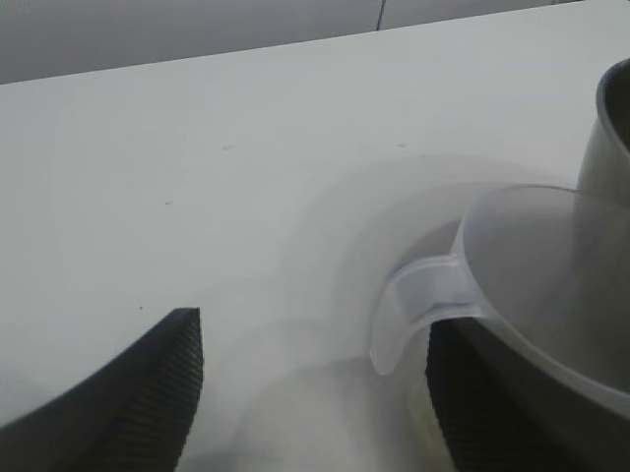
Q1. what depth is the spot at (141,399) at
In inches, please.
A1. 3.3 in

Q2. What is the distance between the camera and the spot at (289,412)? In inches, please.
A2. 7.1 in

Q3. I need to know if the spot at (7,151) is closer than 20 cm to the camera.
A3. no

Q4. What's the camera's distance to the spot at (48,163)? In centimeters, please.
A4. 26.3 cm

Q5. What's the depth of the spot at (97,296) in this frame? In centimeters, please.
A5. 20.6 cm

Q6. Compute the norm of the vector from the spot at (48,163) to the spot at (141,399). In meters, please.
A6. 0.218 m

